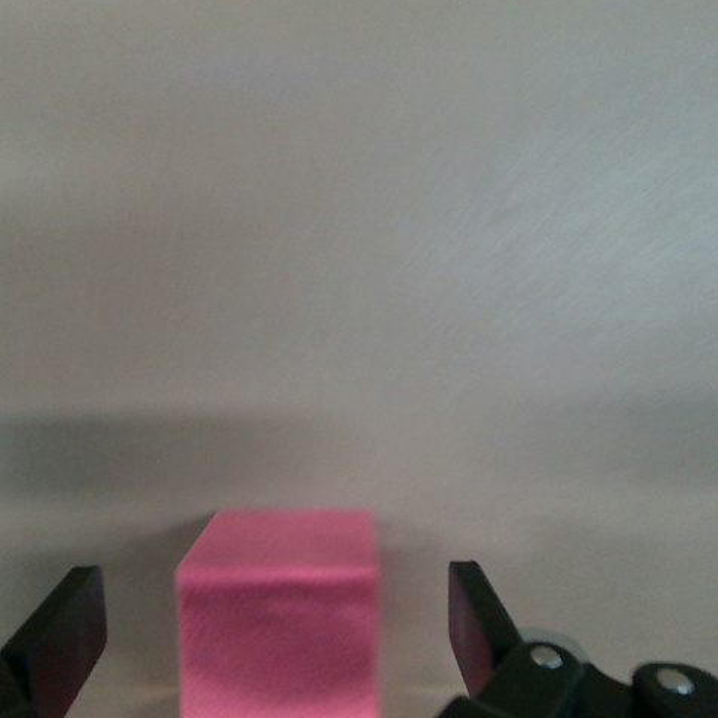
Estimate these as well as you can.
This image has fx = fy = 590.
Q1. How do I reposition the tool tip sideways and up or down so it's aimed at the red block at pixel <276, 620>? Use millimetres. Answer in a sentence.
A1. Move 1 millimeter left and 13 millimeters down.

